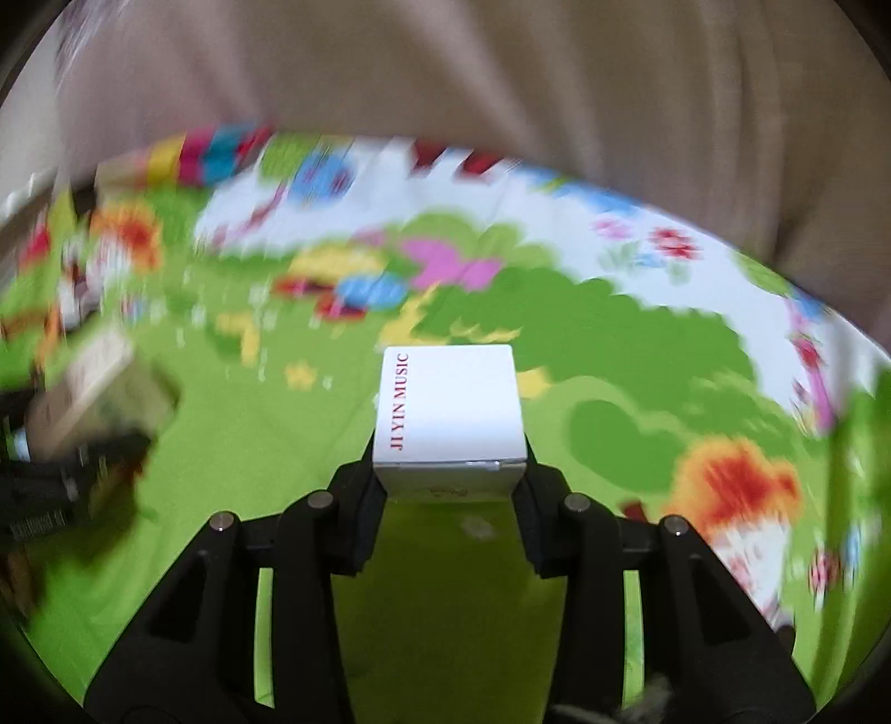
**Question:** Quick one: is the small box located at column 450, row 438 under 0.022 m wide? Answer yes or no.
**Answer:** No.

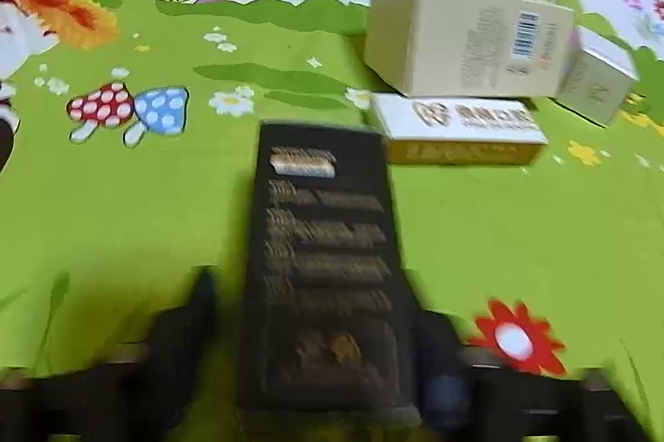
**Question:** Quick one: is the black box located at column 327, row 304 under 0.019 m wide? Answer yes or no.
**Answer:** No.

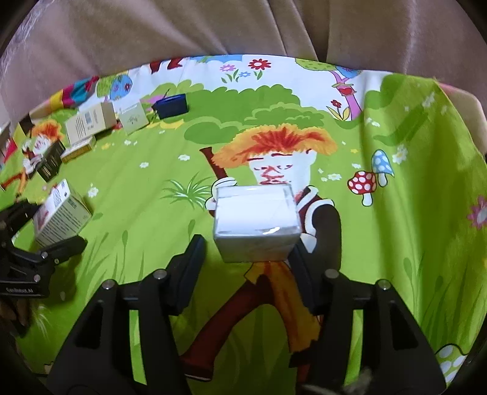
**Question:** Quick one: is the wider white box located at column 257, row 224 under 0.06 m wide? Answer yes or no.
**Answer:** Yes.

